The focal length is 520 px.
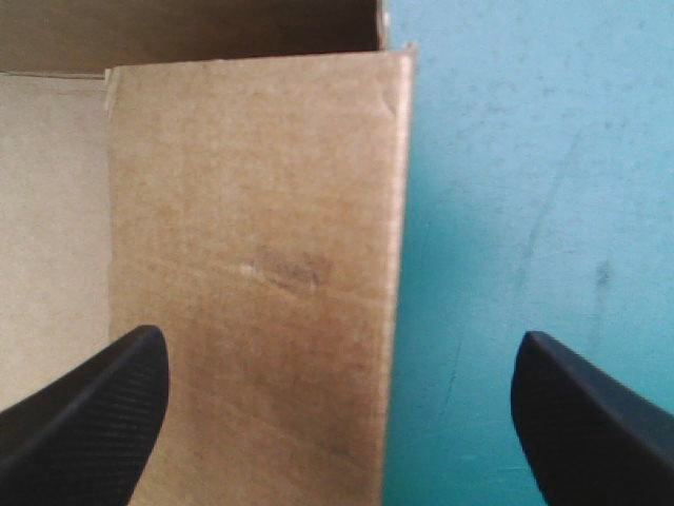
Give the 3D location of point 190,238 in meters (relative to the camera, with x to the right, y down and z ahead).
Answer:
(-0.037, 0.003, 0.131)

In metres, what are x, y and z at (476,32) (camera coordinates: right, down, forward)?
(0.054, -0.075, 0.200)

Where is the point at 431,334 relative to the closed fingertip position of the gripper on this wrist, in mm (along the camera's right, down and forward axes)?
(39, 13, 97)

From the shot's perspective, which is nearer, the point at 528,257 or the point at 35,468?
the point at 35,468

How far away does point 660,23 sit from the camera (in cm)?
19.4

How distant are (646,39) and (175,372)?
20.0cm

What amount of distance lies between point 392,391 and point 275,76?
158 millimetres

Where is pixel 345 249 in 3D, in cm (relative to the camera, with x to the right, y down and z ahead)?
(0.2, 0.4, 10.5)

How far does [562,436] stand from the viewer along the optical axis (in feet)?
0.33

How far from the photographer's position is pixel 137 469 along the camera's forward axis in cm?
10.6

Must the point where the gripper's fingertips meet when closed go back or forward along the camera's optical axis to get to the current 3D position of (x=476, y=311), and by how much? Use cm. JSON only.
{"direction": "forward", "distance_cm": 9.4}

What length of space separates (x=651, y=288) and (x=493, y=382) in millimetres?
73

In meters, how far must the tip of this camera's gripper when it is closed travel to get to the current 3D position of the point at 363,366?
0.02

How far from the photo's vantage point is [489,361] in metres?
0.22

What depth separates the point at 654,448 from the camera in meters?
0.07

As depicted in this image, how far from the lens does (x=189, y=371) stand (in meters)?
0.14

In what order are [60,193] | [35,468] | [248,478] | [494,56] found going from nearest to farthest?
[35,468] → [248,478] → [494,56] → [60,193]

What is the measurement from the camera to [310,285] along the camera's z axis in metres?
0.11

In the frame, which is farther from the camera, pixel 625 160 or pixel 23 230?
pixel 23 230

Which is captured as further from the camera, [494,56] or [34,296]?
[34,296]

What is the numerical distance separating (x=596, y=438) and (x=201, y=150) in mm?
100

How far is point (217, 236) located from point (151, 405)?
40 millimetres

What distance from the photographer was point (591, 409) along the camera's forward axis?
8.9cm

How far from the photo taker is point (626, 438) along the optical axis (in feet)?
0.26

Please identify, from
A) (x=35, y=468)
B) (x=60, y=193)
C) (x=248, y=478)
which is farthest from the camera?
(x=60, y=193)

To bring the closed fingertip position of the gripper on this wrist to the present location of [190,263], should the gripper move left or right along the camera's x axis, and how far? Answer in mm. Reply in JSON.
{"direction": "left", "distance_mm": 38}
